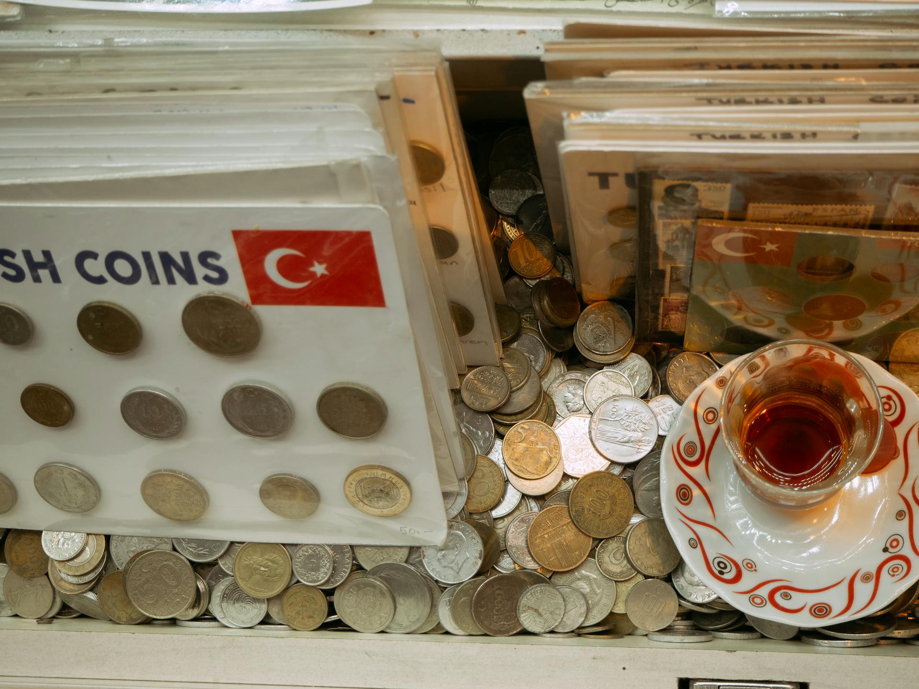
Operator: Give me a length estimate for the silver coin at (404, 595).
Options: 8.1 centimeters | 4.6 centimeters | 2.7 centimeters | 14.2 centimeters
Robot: 2.7 centimeters
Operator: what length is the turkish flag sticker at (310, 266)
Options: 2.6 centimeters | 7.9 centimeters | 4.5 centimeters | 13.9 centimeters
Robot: 4.5 centimeters
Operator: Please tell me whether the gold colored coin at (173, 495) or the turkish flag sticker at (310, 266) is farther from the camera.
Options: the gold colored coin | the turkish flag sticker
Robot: the gold colored coin
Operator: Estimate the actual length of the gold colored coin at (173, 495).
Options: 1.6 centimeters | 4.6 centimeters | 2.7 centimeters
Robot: 2.7 centimeters
